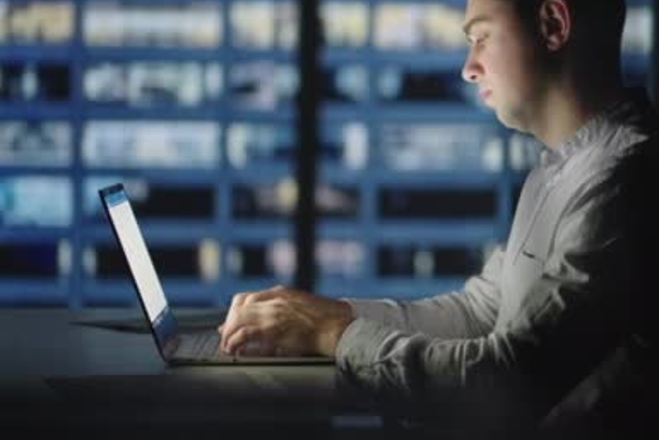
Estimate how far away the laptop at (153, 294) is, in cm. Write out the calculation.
Opposite edges: (106, 186), (317, 364)
Physical span ≈ 37.2 cm
Span in the image = √((317 − 106)² + (364 − 186)²) = 276 px
Focal length ≈ 2300 px
Depth = focal length × physical span / span in the image = 2300 × 37.2 / 276 = 310.0 cm
